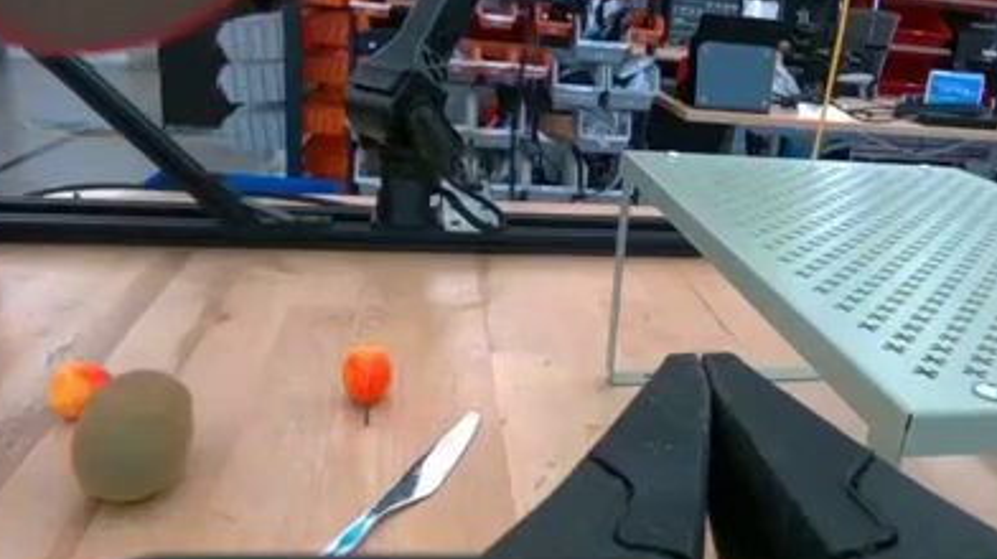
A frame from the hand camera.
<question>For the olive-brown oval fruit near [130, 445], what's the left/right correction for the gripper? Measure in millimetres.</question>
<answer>227 millimetres to the left</answer>
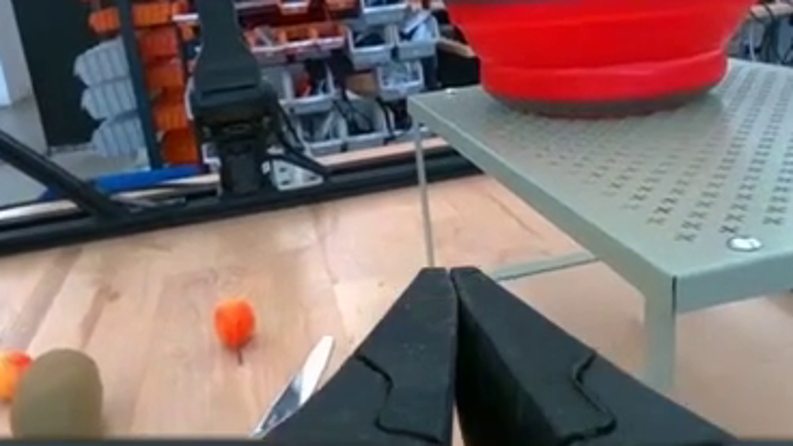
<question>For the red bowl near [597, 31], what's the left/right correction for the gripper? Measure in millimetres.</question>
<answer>96 millimetres to the right</answer>
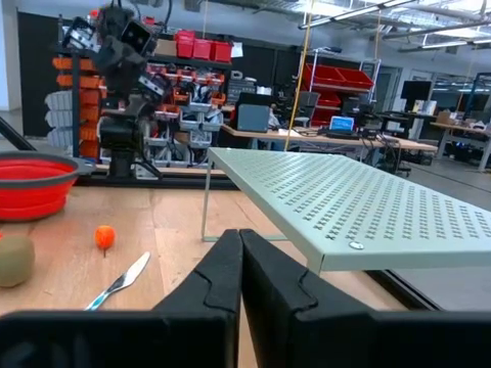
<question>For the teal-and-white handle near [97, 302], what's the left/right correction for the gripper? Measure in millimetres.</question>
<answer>130 millimetres to the left</answer>
